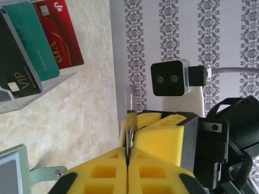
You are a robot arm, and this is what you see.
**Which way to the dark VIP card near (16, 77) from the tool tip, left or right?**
left

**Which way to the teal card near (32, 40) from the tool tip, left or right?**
left

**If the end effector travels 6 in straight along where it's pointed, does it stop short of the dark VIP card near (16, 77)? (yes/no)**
No.

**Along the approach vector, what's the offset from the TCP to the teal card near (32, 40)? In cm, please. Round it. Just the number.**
12

